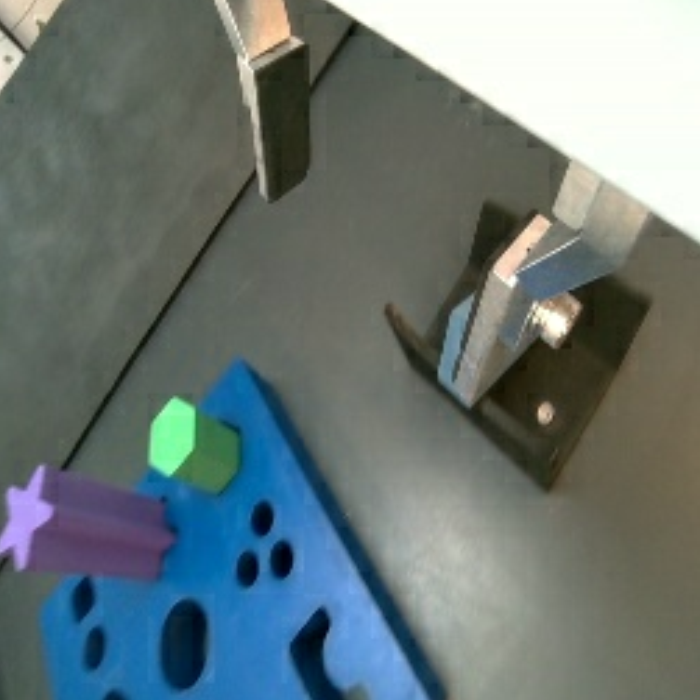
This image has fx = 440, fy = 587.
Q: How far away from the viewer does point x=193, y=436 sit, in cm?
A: 28.1
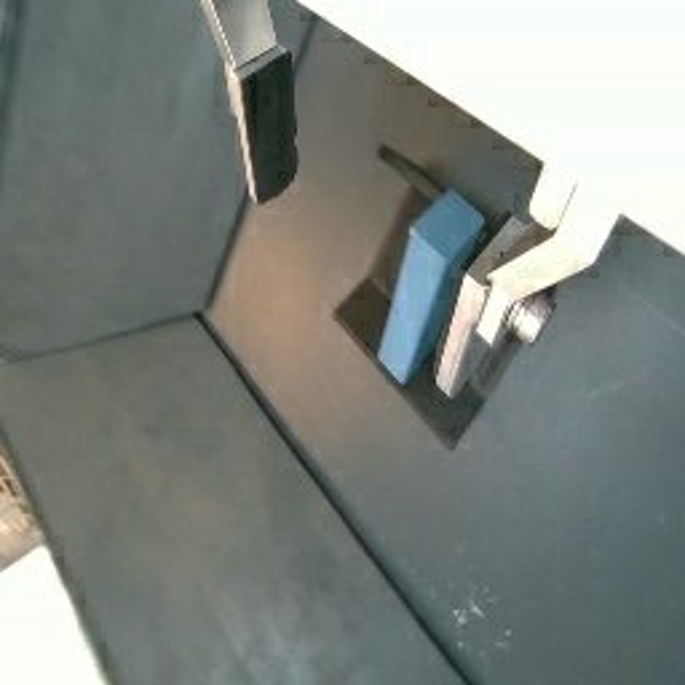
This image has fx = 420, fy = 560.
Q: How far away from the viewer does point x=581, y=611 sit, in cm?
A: 29.2
